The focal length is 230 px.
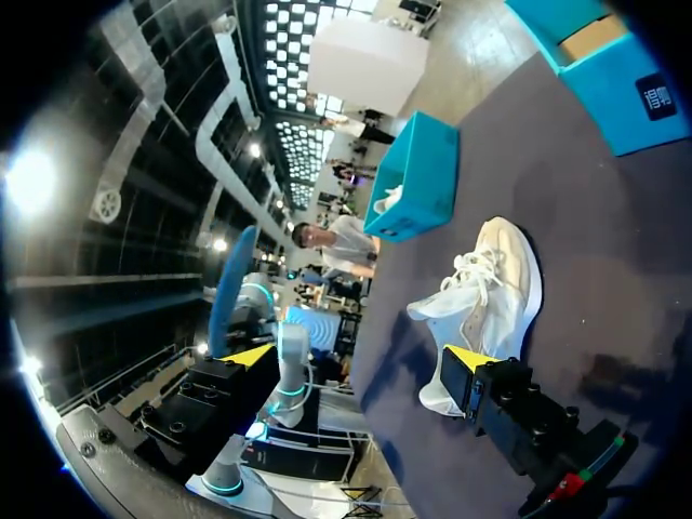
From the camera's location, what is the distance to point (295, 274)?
12.304 feet

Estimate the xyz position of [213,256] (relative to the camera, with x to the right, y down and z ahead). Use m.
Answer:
(-4.448, -0.265, 5.831)

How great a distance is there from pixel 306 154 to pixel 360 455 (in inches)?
315.72

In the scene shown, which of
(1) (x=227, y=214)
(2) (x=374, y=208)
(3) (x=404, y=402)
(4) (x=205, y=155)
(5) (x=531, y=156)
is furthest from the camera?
(1) (x=227, y=214)

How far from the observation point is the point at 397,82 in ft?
13.211

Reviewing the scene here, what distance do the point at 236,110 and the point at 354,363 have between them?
22.665 feet

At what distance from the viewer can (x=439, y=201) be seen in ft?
1.634

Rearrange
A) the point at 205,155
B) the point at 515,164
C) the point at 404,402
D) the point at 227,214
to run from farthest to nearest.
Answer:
1. the point at 227,214
2. the point at 205,155
3. the point at 404,402
4. the point at 515,164

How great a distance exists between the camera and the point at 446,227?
1.725 feet

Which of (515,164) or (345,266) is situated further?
(345,266)

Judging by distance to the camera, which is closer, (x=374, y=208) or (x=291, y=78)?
(x=374, y=208)

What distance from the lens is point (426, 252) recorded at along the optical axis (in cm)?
59.7

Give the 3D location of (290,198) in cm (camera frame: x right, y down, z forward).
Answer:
(-254.0, -241.1, 765.2)

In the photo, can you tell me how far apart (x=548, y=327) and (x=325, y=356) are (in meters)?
3.952

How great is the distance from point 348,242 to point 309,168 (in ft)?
21.333

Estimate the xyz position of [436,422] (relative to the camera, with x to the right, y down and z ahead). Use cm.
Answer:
(14.3, 29.9, 34.3)

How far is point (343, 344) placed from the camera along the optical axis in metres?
3.683

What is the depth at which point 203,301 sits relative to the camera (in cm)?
567.2

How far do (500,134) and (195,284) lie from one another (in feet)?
22.971

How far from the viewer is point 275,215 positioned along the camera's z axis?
744.1 cm

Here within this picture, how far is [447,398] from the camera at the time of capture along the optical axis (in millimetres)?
221

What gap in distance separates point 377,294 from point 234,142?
6748mm

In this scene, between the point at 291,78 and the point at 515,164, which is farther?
the point at 291,78
